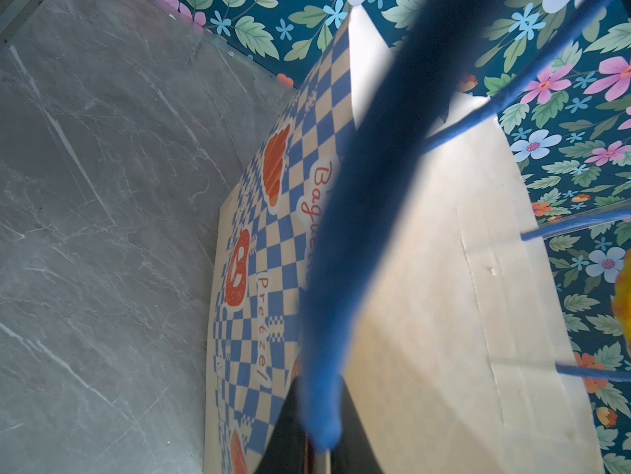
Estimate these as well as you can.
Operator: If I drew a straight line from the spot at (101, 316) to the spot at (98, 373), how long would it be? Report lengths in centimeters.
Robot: ~4.9 cm
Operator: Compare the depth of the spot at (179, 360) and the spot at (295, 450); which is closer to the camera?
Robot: The spot at (295, 450)
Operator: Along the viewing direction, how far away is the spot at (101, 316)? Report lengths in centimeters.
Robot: ~27.0 cm
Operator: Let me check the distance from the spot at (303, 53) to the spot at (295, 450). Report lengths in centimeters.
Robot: ~51.5 cm
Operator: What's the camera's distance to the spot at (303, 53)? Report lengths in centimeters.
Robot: ~45.1 cm
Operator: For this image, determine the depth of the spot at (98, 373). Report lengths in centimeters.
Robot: ~25.7 cm
